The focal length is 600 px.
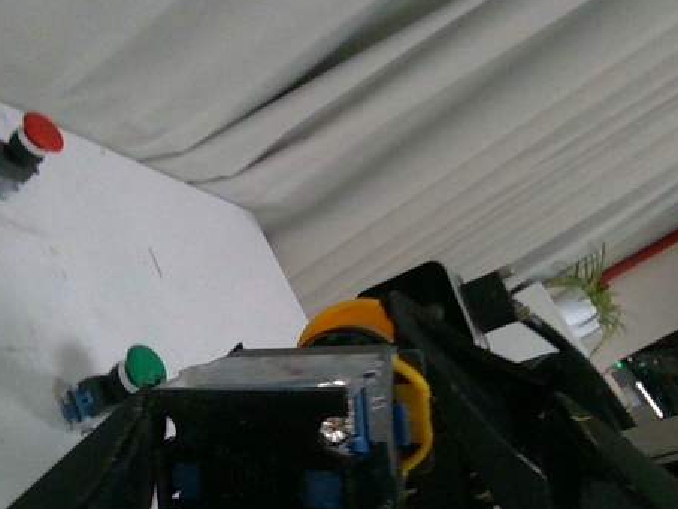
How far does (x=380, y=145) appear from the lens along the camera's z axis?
974 millimetres

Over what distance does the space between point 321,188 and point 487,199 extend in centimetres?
41.4

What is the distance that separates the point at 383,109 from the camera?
2.759 ft

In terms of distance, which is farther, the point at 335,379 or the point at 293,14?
the point at 293,14

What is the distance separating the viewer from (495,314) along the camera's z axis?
0.809 feet

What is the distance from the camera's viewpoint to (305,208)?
1055mm

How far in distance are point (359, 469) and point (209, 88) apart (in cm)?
63.4

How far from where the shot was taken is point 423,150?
1.01 meters

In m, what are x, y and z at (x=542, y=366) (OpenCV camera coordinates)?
(0.062, 0.034, 0.187)

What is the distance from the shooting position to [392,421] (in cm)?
10.6

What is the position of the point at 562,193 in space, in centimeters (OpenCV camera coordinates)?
(53.0, -14.6, 146.4)

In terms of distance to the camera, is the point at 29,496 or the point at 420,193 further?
the point at 420,193

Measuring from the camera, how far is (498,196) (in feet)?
4.15

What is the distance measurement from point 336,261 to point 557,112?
491 millimetres

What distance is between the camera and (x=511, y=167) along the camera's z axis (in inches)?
46.89

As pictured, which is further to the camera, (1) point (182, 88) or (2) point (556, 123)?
(2) point (556, 123)

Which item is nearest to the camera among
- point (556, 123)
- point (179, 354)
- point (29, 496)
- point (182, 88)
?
point (29, 496)

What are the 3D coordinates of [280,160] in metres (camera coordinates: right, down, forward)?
(-0.087, -0.137, 0.871)

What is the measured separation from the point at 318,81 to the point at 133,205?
0.894ft

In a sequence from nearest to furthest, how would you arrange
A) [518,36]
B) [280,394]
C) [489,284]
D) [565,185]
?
[280,394] < [489,284] < [518,36] < [565,185]

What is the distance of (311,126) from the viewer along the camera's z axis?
858 millimetres

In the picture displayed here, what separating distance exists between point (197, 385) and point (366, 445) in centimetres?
2.8

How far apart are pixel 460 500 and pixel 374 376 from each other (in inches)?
3.37
